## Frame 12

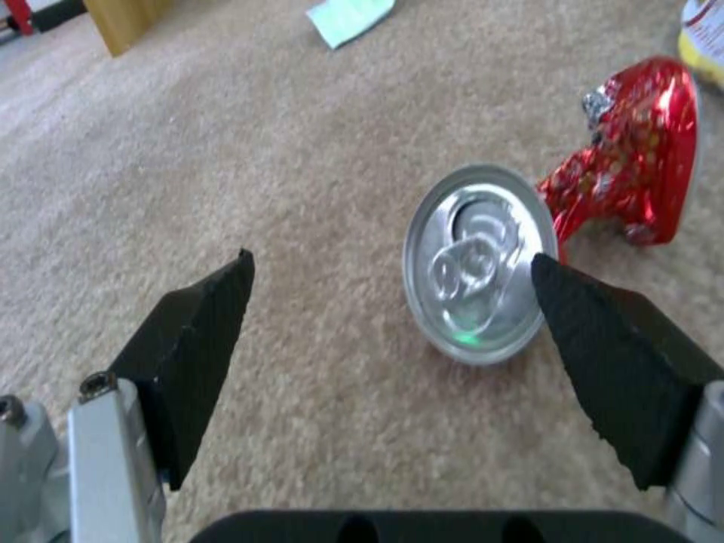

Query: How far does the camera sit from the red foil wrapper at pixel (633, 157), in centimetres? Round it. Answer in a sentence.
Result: The estimated depth of the red foil wrapper at pixel (633, 157) from the camera is 15 centimeters.
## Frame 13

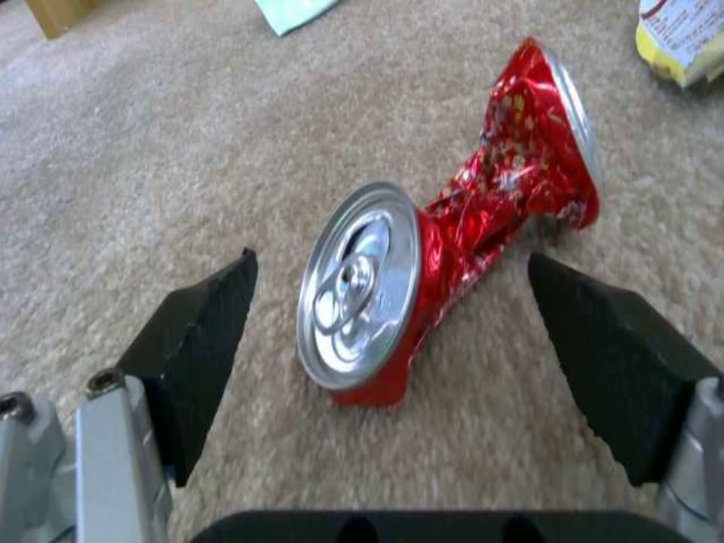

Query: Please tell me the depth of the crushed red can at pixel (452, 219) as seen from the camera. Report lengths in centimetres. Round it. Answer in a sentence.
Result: The distance from the camera to the crushed red can at pixel (452, 219) is 13 centimeters.
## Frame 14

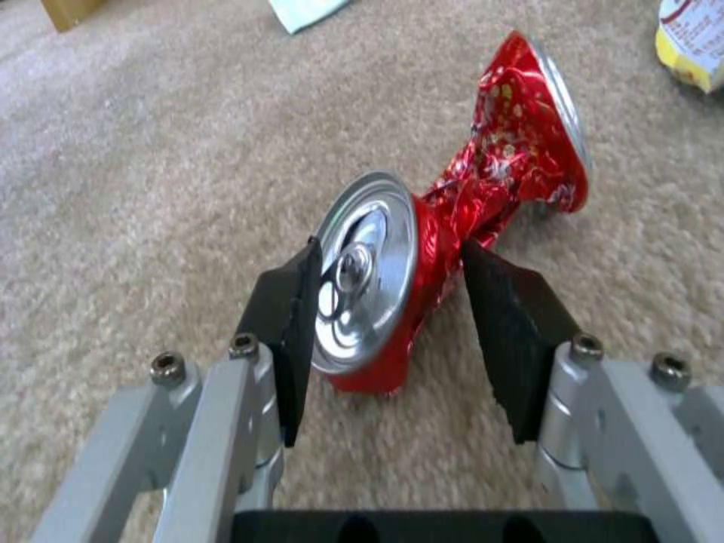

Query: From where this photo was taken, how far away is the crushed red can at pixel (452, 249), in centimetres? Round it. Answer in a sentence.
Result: The crushed red can at pixel (452, 249) is at a depth of 13 centimeters.
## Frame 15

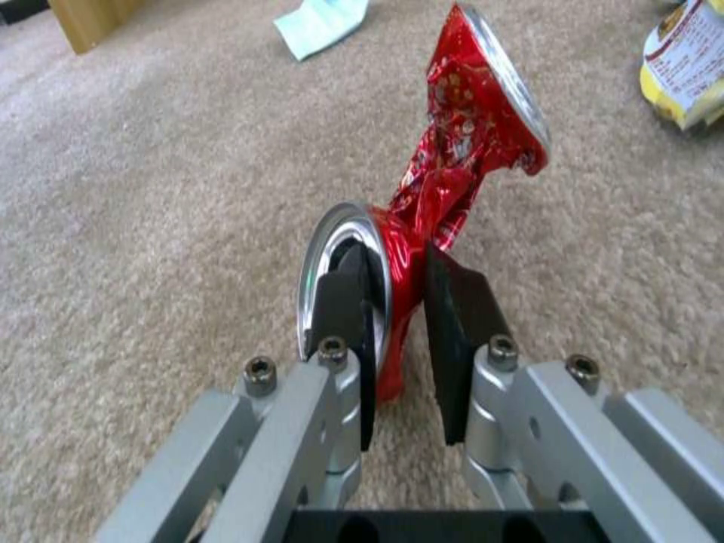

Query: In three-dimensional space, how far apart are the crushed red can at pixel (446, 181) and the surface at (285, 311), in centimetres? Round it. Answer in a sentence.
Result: Measured in 3D, the distance from the crushed red can at pixel (446, 181) to the surface at (285, 311) is 9 centimeters.
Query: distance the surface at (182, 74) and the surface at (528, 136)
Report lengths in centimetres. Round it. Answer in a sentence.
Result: The surface at (182, 74) and the surface at (528, 136) sit about 45 centimeters from each other.
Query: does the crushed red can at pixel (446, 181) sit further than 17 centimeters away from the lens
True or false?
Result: False.
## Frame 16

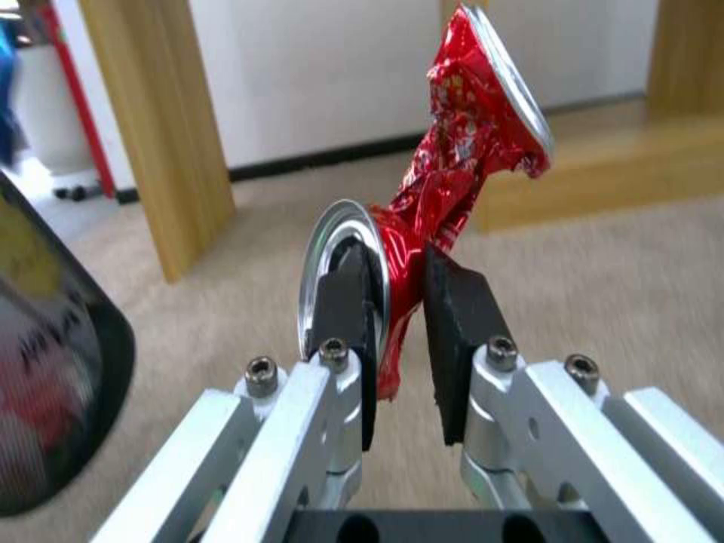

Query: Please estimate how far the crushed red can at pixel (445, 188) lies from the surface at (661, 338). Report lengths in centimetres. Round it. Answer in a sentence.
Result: Measured point to point, the crushed red can at pixel (445, 188) and the surface at (661, 338) are 56 centimeters apart.
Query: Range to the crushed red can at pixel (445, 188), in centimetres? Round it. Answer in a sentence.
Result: The camera's distance to the crushed red can at pixel (445, 188) comes out to 12 centimeters.
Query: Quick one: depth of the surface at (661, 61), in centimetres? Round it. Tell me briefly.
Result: The surface at (661, 61) is at a depth of 100 centimeters.
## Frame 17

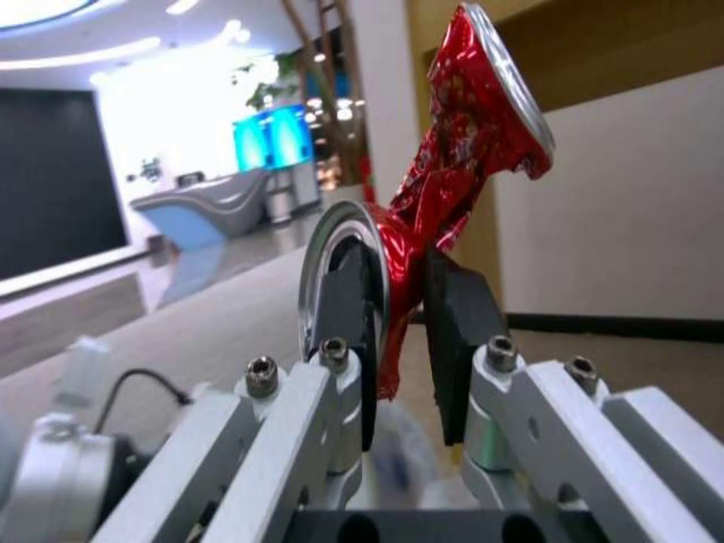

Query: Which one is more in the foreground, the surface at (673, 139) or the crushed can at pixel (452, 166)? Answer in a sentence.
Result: Of the surface at (673, 139) and the crushed can at pixel (452, 166), the lower depth value goes to the crushed can at pixel (452, 166).
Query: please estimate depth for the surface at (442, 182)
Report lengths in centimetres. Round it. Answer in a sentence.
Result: Along the camera's viewing axis, the surface at (442, 182) is 12 centimeters out.
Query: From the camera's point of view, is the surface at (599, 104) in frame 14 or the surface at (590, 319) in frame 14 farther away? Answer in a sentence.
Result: Measured from the camera, the farther of the surface at (590, 319) in frame 14 and the surface at (599, 104) in frame 14 is the surface at (599, 104) in frame 14.
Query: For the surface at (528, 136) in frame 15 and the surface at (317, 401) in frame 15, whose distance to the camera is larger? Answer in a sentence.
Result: From the camera's viewpoint, the farther of the surface at (528, 136) in frame 15 and the surface at (317, 401) in frame 15 is the surface at (528, 136) in frame 15.
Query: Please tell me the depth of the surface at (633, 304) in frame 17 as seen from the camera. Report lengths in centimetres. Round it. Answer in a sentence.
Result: The distance between the lens and the surface at (633, 304) in frame 17 is 117 centimeters.
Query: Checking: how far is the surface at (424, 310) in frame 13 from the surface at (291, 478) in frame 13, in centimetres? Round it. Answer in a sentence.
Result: The surface at (424, 310) in frame 13 and the surface at (291, 478) in frame 13 sit about 6 centimeters from each other.
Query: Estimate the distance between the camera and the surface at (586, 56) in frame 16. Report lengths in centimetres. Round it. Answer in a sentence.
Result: The camera's distance to the surface at (586, 56) in frame 16 comes out to 128 centimeters.
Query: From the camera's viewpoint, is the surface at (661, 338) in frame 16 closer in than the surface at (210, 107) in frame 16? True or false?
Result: True.
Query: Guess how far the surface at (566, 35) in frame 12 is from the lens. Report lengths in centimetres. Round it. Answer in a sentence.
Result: Seen from the camera, the surface at (566, 35) in frame 12 lies at a depth of 28 centimeters.
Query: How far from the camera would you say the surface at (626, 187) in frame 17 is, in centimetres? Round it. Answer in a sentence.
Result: The distance from the camera to the surface at (626, 187) in frame 17 is 112 centimeters.
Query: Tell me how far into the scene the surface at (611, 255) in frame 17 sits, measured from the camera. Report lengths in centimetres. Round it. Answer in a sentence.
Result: The surface at (611, 255) in frame 17 sits 118 centimeters from the camera.
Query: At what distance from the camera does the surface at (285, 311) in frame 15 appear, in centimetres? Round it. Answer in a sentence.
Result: The estimated depth of the surface at (285, 311) in frame 15 from the camera is 18 centimeters.
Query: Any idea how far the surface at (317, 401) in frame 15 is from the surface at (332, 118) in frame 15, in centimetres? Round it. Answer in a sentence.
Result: From the surface at (317, 401) in frame 15 to the surface at (332, 118) in frame 15 it is 24 centimeters.
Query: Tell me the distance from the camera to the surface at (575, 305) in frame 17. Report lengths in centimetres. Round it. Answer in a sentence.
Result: Along the camera's viewing axis, the surface at (575, 305) in frame 17 is 127 centimeters out.
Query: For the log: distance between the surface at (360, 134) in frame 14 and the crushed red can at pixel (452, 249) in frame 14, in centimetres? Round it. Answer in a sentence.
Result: The real-world distance between the surface at (360, 134) in frame 14 and the crushed red can at pixel (452, 249) in frame 14 is approximately 12 centimeters.
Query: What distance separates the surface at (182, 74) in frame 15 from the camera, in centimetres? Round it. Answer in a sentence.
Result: The scene depth at the surface at (182, 74) in frame 15 is 44 centimeters.
